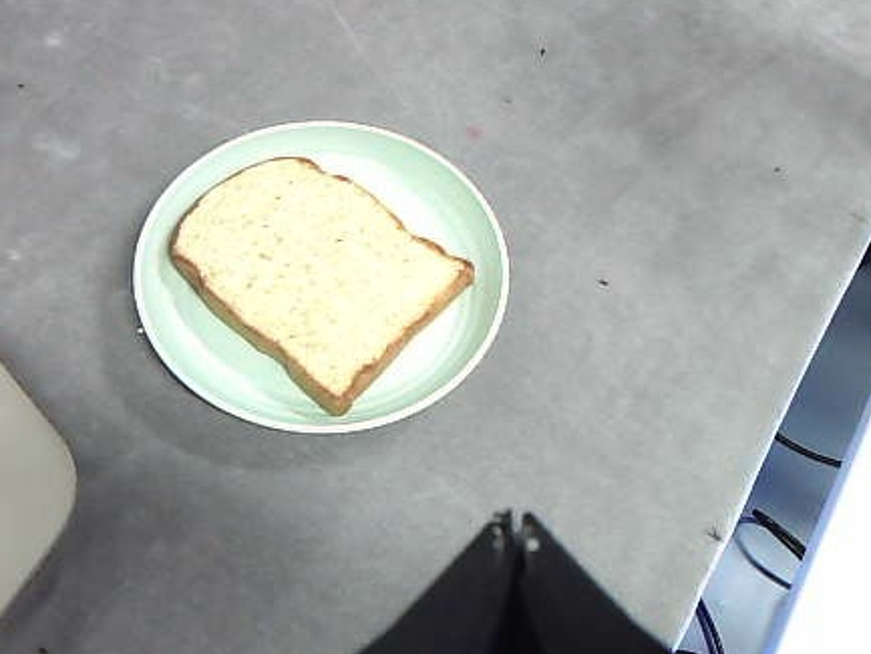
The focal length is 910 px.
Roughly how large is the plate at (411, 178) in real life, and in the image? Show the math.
Physical size ≈ 20.0 cm
Edges: (133, 276), (507, 276)
Size in the image = 507 − 133 = 374 px
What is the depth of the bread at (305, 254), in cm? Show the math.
Physical size ≈ 14.4 cm
Edges: (222, 181), (405, 343)
Size in the image = √((405 − 222)² + (343 − 181)²) = 244 px
Depth = focal length × physical size / size in the image = 910 × 14.4 / 244 = 53.7 cm
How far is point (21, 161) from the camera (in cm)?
52.9
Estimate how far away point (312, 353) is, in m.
0.480
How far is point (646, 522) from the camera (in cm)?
48.2
